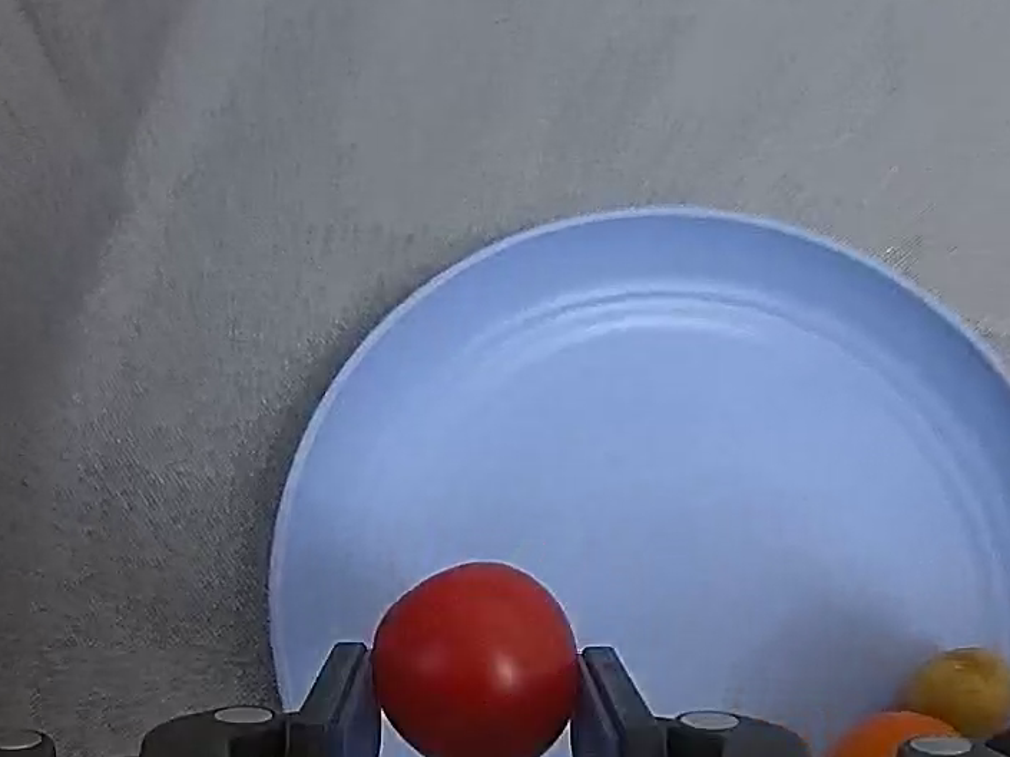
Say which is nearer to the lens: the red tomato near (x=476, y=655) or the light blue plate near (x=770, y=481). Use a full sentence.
Between the red tomato near (x=476, y=655) and the light blue plate near (x=770, y=481), the one more in the foreground is the red tomato.
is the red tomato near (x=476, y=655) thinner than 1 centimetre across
No.
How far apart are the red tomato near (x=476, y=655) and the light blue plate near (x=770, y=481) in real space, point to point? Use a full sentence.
distance from the red tomato near (x=476, y=655) to the light blue plate near (x=770, y=481) is roughly 5.6 inches
